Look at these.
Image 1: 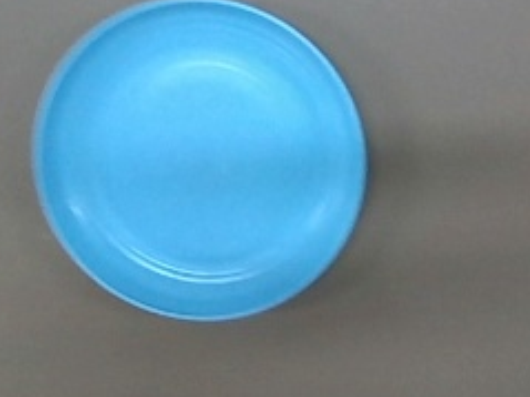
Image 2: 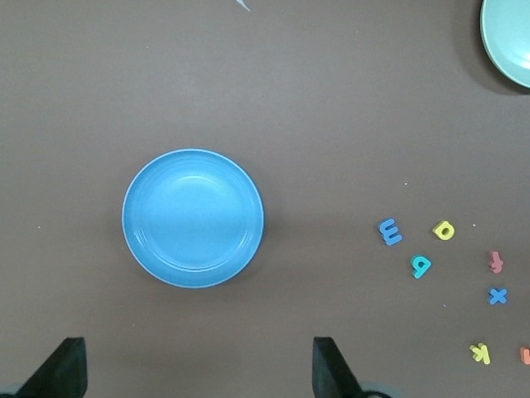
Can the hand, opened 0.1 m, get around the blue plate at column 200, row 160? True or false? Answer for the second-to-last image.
False.
